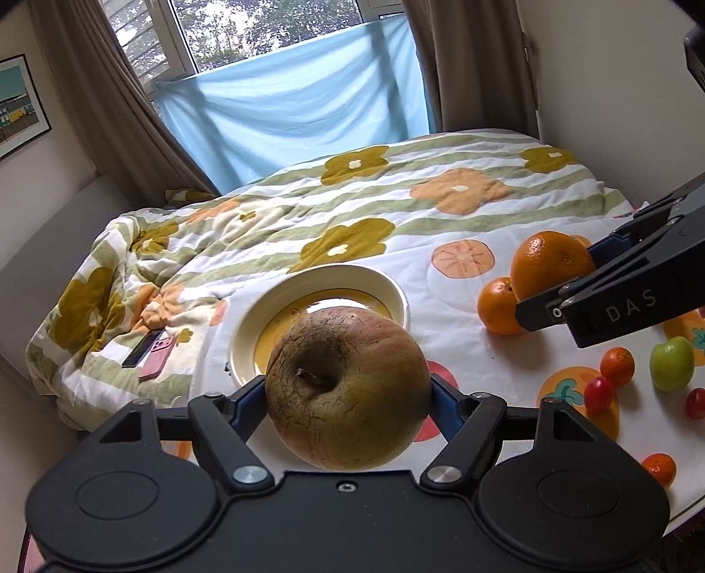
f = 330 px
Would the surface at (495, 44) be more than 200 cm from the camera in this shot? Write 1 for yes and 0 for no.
0
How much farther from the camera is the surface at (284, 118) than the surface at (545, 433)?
133.7 cm.
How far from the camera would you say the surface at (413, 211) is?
84.4 cm.
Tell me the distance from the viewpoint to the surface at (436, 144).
111.2 cm.
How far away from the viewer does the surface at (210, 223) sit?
110.4 cm.
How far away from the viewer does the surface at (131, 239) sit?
100.5 cm.
